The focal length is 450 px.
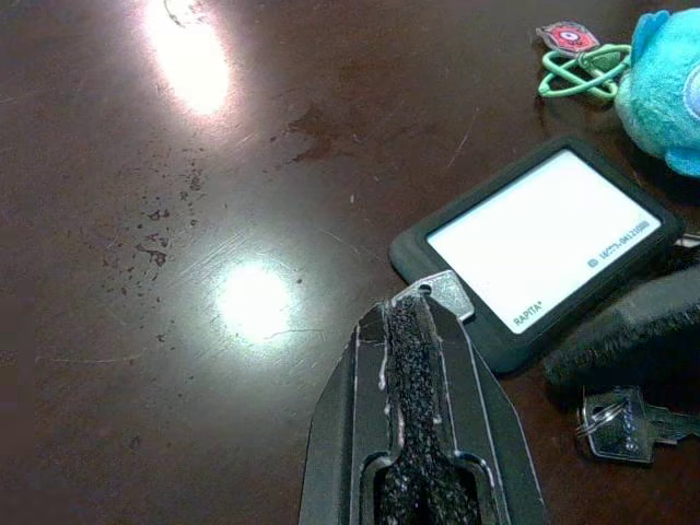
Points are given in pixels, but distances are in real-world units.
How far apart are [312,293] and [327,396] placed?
0.301ft

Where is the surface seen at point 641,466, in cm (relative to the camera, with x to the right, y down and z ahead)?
(8.6, 6.2, 13.6)

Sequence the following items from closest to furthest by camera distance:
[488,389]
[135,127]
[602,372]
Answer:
1. [488,389]
2. [602,372]
3. [135,127]

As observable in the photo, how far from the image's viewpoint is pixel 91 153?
0.203 m

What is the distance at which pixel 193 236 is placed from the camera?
0.180m

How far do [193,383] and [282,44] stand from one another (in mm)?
190

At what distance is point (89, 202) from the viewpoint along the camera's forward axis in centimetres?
18.9

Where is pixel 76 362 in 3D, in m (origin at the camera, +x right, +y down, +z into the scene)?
(-0.096, 0.034, 0.152)

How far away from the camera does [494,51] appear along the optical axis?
244 mm

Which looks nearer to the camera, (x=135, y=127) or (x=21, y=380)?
(x=21, y=380)

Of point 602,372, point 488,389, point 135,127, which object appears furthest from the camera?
point 135,127

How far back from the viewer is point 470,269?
0.166m

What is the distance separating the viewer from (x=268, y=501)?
131mm

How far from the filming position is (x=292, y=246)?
17.8cm

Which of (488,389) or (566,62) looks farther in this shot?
(566,62)

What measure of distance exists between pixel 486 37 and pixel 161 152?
0.185 metres

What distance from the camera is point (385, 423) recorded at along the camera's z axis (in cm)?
6.9

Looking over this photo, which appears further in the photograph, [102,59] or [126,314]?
[102,59]

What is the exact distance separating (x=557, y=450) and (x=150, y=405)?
0.426 feet

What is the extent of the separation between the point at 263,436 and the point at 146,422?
38 mm

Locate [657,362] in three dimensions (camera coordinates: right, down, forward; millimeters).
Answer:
(83, 28, 123)

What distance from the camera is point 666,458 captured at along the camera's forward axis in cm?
13.7

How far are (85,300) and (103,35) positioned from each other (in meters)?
0.168
